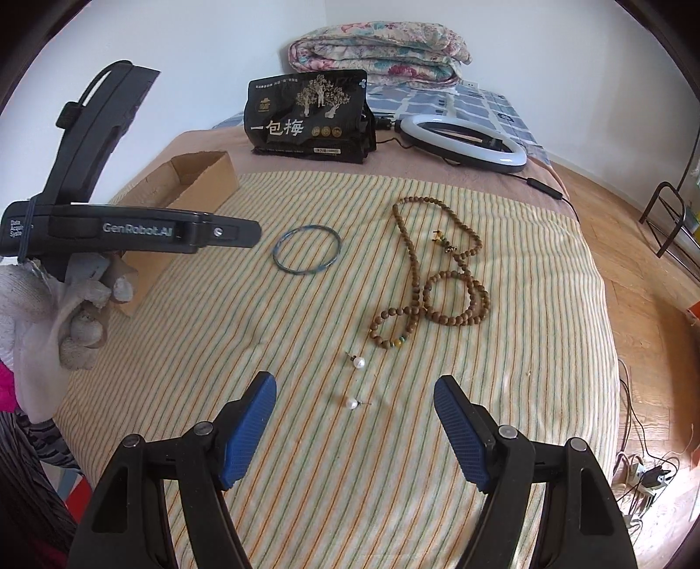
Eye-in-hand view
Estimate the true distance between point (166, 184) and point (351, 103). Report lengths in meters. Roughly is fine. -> 0.34
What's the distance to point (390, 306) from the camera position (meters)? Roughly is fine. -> 0.23
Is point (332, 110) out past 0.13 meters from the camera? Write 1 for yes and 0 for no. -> 1
